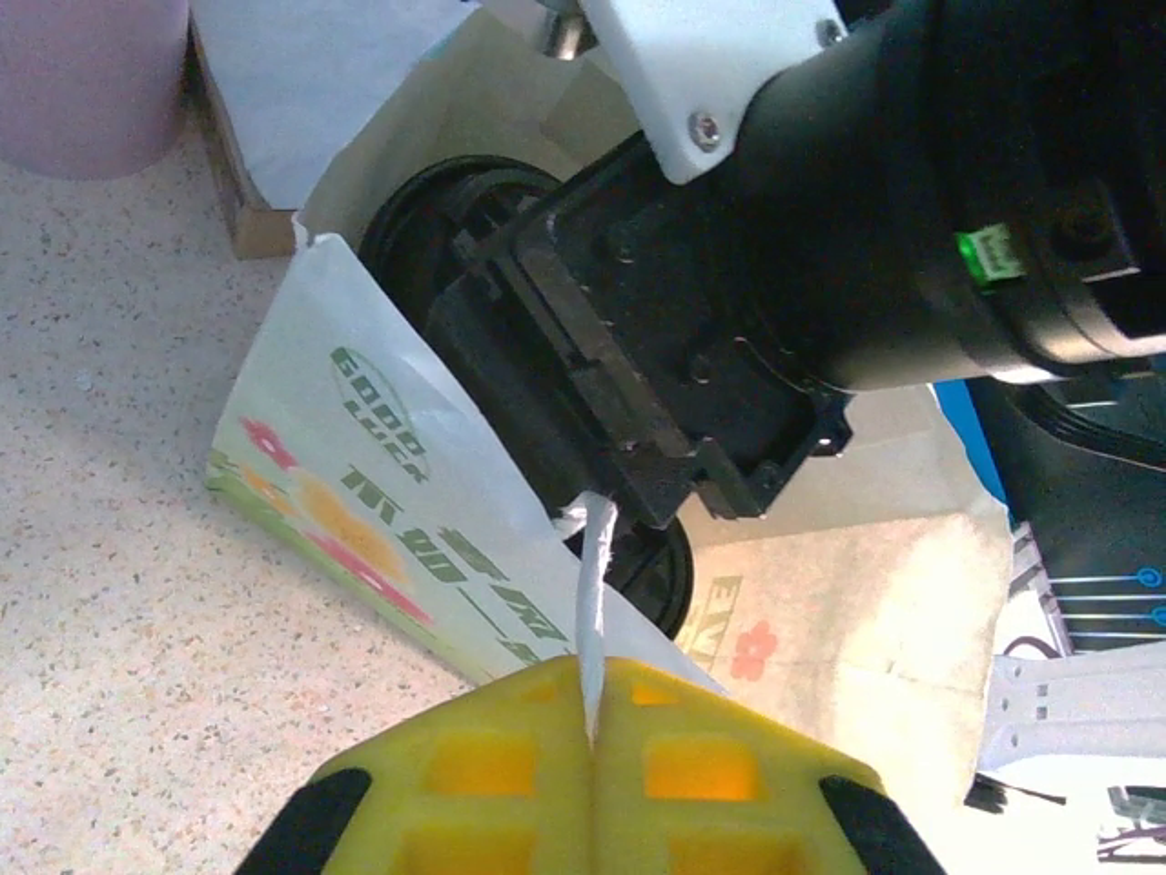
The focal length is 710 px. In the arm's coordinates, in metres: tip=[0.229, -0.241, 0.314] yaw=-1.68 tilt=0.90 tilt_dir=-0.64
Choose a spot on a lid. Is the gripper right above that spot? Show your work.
Lid: at (425, 216)
Spot straight below the gripper: (263, 646)
Error right in the image ≈ -0.002 m
Error up in the image ≈ 0.117 m
Image right, in the arm's axes = (cos(yaw), sin(yaw)) = (cos(-1.68), sin(-1.68)) = (-0.109, -0.994)
Image up, in the arm's axes = (-sin(yaw), cos(yaw)) = (0.994, -0.109)
Move = error right × image right + error up × image up = -0.002 × (-0.109, -0.994) + 0.117 × (0.994, -0.109) = (0.117, -0.011) m
Target = tip + move = (0.229, -0.241) + (0.117, -0.011) = (0.346, -0.252) m
Distance to move = √(0.117² + (-0.011)²) = 0.118 m
Lined up (within 0.02 m)? 0.118 ≥ 0.02, so no
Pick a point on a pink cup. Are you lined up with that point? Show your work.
Pink cup: at (90, 82)
Spot straight below the gripper: (263, 646)
Error right in the image ≈ -0.103 m
Error up in the image ≈ 0.224 m
Image right, in the arm's axes = (cos(yaw), sin(yaw)) = (cos(-1.68), sin(-1.68)) = (-0.109, -0.994)
Image up, in the arm's axes = (-sin(yaw), cos(yaw)) = (0.994, -0.109)
Move = error right × image right + error up × image up = -0.103 × (-0.109, -0.994) + 0.224 × (0.994, -0.109) = (0.234, 0.078) m
Target = tip + move = (0.229, -0.241) + (0.234, 0.078) = (0.463, -0.163) m
Distance to move = √(0.234² + 0.078²) = 0.247 m
Lined up (within 0.02 m)? 0.247 ≥ 0.02, so no
